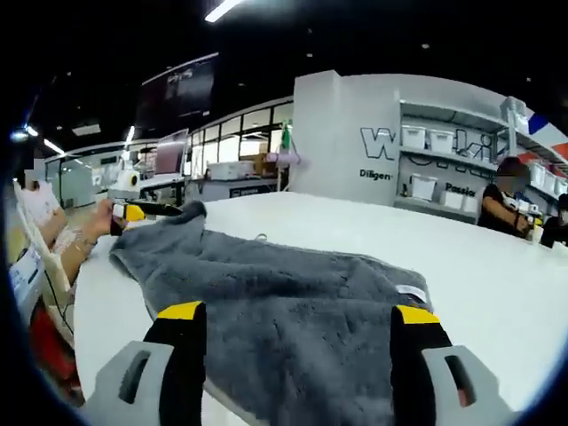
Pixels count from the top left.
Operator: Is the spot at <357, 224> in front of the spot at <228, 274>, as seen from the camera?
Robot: No
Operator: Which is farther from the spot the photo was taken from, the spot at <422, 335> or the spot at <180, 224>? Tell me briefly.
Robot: I think the spot at <180, 224>.
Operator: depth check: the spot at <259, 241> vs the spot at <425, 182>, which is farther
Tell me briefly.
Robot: The spot at <425, 182> is further away.
